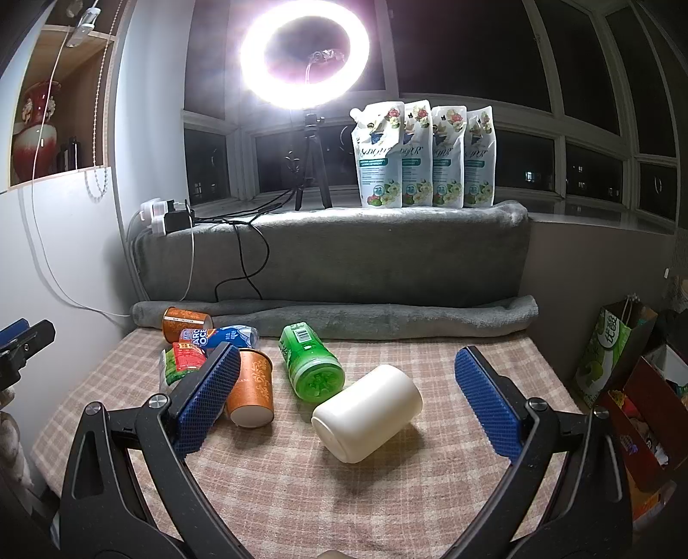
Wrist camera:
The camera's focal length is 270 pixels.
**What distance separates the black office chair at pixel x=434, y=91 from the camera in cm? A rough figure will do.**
This image doesn't seem to have a black office chair in it.

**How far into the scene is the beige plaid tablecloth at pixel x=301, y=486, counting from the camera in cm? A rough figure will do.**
I'd estimate 20 cm.

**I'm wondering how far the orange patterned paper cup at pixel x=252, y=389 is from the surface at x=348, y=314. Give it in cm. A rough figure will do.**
Around 21 cm.

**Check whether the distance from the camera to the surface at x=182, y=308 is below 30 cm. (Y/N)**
N

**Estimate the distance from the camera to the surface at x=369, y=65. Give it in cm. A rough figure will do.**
Roughly 89 cm.

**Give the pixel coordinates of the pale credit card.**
There isn't a pale credit card in this view.

